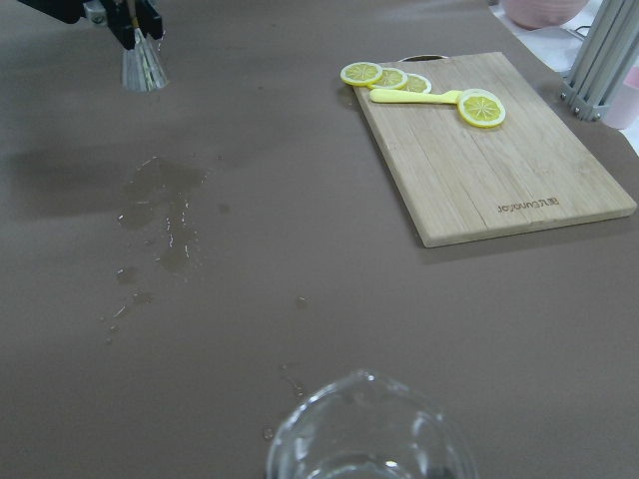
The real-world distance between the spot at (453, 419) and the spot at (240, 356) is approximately 7.0in.
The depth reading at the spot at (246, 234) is 18.8in.
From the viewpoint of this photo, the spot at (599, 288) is 17.4in away.
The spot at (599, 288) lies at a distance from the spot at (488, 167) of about 6.8in.
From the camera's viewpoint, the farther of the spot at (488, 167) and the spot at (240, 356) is the spot at (488, 167).
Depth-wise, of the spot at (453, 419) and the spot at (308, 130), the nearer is the spot at (453, 419).
